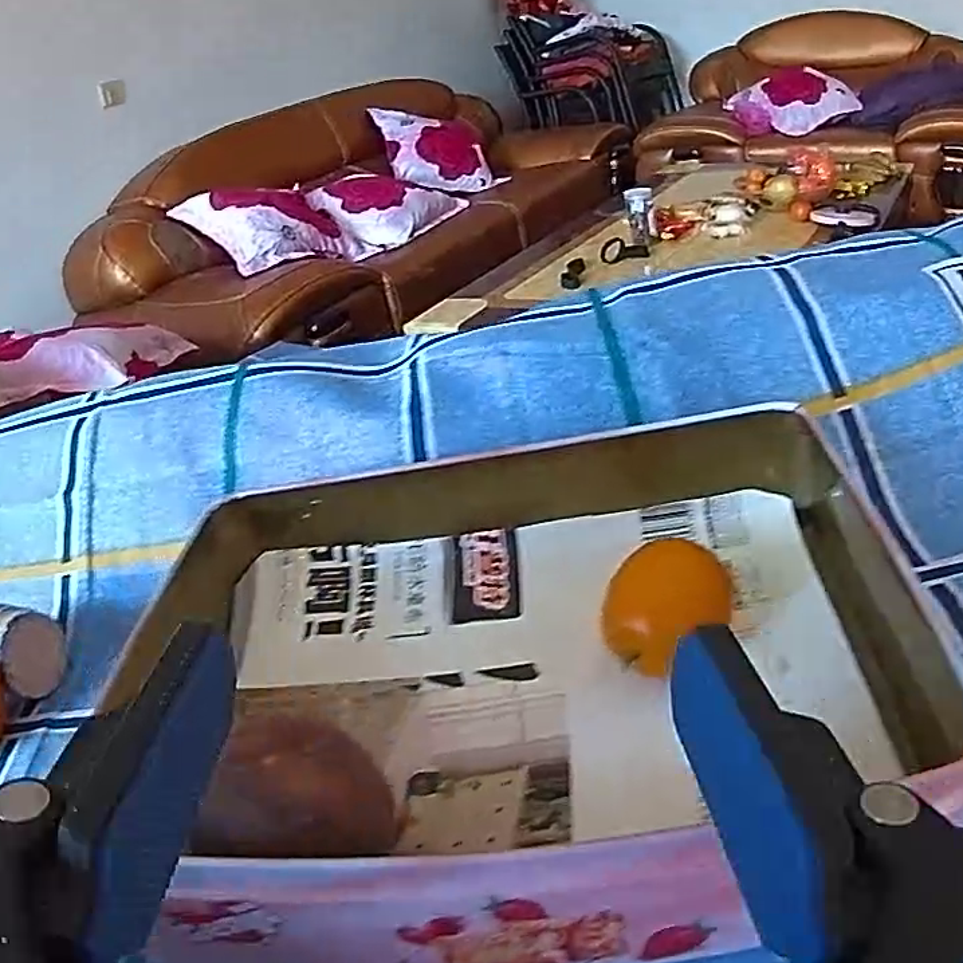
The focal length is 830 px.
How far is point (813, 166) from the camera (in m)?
1.724
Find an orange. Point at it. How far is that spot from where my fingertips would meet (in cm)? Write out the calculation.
Where the fingertips would meet: pixel (454, 647), depth ≈ 12.9 cm
Orange: pixel (665, 589), depth ≈ 21.1 cm
Forward = object depth − fingertip depth = 21.1 − 12.9 = 8.2 cm
Right of the fingertips ≈ 5.7 cm
Down from the fingertips ≈ 0.8 cm
Total distance = √(forward² + right² + down²) = √(8.2² + 5.7² + 0.8²) = 10.0 cm
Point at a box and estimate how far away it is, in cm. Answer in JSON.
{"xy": [427, 608], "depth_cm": 26.7}
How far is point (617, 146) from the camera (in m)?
3.316
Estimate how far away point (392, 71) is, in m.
3.508
